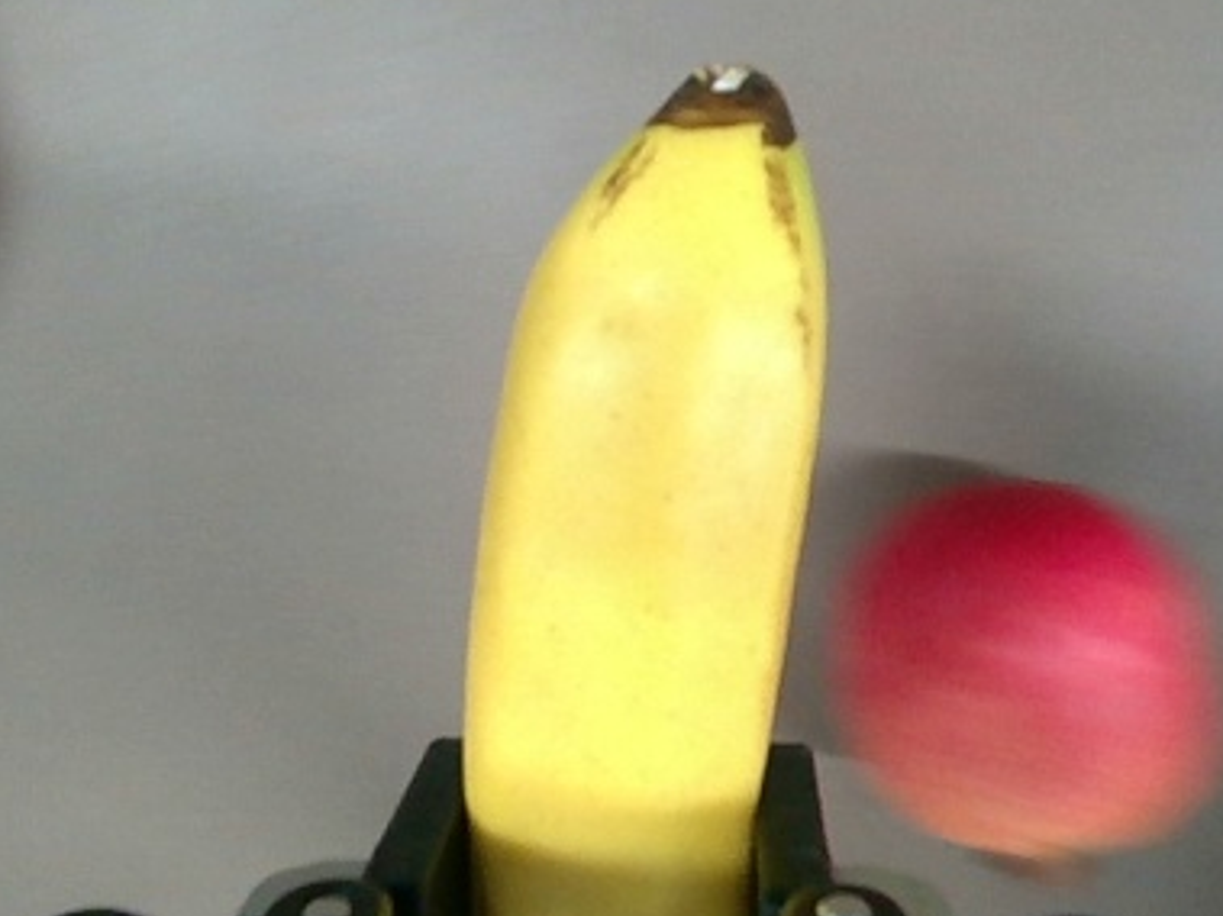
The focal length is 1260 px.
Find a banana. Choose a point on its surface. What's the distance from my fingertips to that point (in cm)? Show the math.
Where the fingertips would meet: pixel (615, 857), depth ≈ 16.4 cm
Banana: pixel (659, 417), depth ≈ 12.7 cm
Ahead = object depth − fingertip depth = 12.7 − 16.4 = -3.7 cm
Right of the fingertips ≈ 0.7 cm
Down from the fingertips ≈ -5.9 cm
Distance = √(ahead² + right² + down²) = √((-3.7)² + 0.7² + (-5.9)²) = 7.0 cm
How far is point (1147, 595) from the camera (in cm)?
24.0
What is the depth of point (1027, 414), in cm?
30.1
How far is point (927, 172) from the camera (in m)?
0.30
